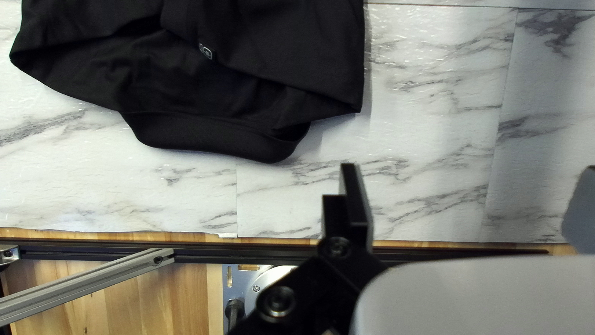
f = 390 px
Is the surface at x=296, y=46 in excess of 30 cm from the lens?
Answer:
yes
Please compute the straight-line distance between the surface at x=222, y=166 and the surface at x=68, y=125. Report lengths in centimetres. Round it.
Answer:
Close to 18 cm.
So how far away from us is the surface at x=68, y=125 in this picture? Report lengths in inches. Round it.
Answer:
Depth: 18 in.
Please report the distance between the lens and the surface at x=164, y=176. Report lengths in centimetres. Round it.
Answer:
46 cm, roughly.
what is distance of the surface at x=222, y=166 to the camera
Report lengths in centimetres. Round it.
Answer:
It's roughly 46 cm from the lens.
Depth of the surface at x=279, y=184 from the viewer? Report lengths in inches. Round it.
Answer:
Around 18 in.
